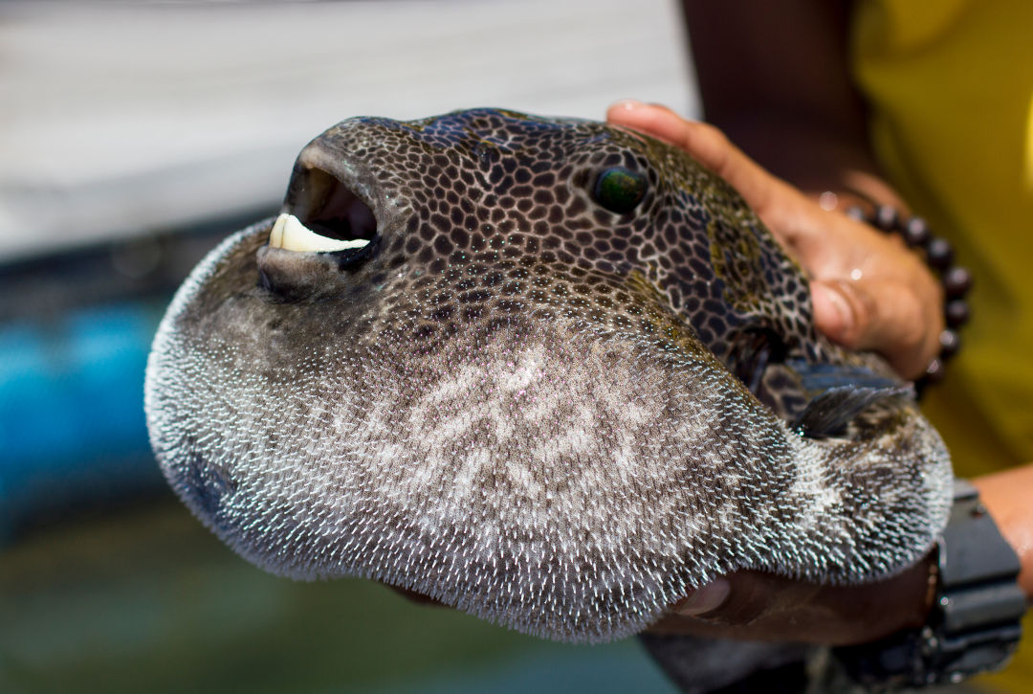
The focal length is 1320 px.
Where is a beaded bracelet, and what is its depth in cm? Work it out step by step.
Pixel: (943, 271)
Edges: (888, 205), (957, 349)
Size in pixels = √((957 - 888)² + (349 - 205)²) = 160 px
True size ≈ 6.5 cm
Distance = focal length · true size / size in pixels = 1320 · 6.5 / 160 = 53.6 cm
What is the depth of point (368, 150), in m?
0.340
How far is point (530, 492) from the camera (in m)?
0.321
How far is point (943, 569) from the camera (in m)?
0.423
